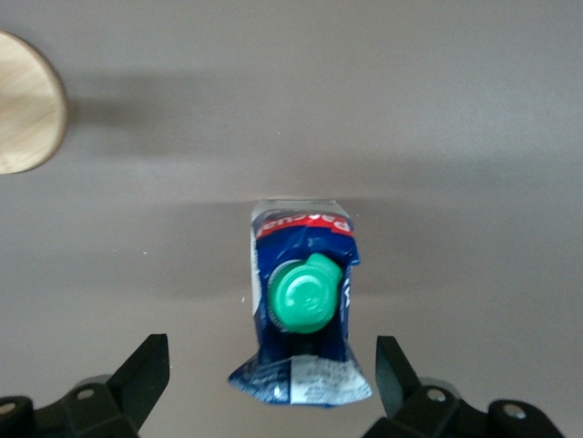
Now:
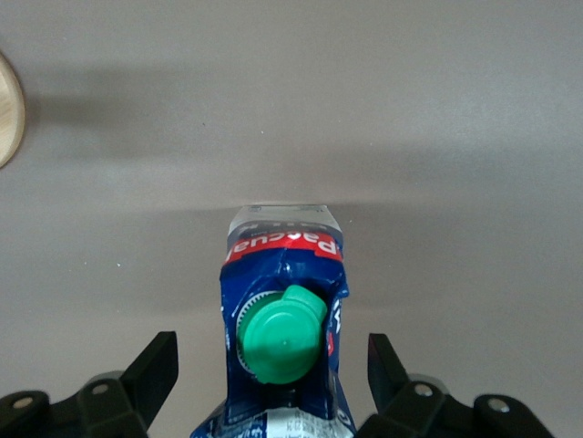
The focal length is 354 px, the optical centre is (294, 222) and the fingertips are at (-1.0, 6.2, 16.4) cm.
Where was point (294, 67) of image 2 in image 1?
[308, 75]
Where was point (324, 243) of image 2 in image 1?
[339, 222]
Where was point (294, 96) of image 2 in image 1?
[308, 101]
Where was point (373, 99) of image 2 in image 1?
[379, 104]
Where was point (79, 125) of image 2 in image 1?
[113, 125]
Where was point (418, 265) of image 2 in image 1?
[419, 256]
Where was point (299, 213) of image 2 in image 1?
[311, 205]
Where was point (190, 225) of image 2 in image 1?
[211, 217]
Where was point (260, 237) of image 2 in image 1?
[286, 218]
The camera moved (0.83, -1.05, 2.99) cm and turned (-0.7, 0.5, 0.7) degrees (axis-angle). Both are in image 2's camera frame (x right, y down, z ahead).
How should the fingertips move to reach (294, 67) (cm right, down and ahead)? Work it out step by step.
In image 1: (308, 75)
Lens distortion: small
Corrected for the turn = (308, 75) rotated by (0.7, -0.5, -0.7) degrees = (303, 70)
Parallax in x = 303 - 294 = 9 px, too small to triangulate
Depth by eye ~ 28.9 cm
Right of the camera = (x - centre x) * depth / focal length = (294 - 294) * 28.9 / 354 = 0.0 cm
Down from the camera = (y - centre y) * depth / focal length = (67 - 222) * 28.9 / 354 = -12.7 cm
Offset = (right, down, depth) - fingertips = (0.0, -12.7, 28.9) - (-1.0, 6.2, 16.4) = (1.0, -18.9, 12.5) cm
If I closed now, would that point be between the fingertips? no
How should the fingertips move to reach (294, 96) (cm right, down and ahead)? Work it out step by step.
In image 1: (308, 101)
Lens distortion: small
Corrected for the turn = (308, 101) rotated by (0.7, -0.5, -0.7) degrees = (303, 96)
Parallax in x = 303 - 294 = 9 px, too small to triangulate
Depth by eye ~ 29.4 cm
Right of the camera = (x - centre x) * depth / focal length = (294 - 294) * 29.4 / 354 = 0.0 cm
Down from the camera = (y - centre y) * depth / focal length = (96 - 222) * 29.4 / 354 = -10.5 cm
Offset = (right, down, depth) - fingertips = (0.0, -10.5, 29.4) - (-1.0, 6.2, 16.4) = (1.0, -16.7, 13.0) cm
If I closed now, would that point be between the fingertips? no
